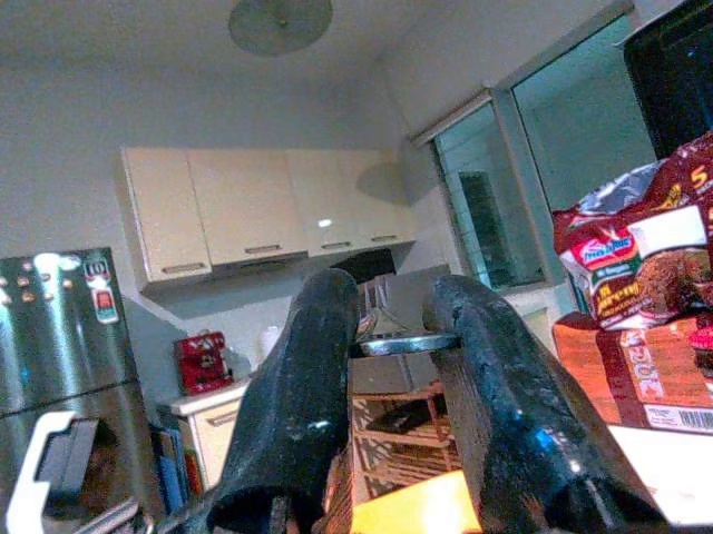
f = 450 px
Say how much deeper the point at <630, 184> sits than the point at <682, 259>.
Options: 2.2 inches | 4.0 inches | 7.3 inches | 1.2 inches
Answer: 4.0 inches
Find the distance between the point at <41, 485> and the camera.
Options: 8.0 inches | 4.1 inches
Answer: 8.0 inches
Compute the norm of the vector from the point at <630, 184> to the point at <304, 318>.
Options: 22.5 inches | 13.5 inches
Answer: 22.5 inches
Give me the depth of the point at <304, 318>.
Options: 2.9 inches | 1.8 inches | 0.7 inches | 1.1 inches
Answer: 2.9 inches
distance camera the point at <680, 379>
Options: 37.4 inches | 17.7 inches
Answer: 17.7 inches
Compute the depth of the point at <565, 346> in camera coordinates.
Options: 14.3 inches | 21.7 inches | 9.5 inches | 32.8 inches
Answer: 21.7 inches
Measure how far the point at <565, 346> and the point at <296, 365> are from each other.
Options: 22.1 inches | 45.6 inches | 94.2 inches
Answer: 22.1 inches
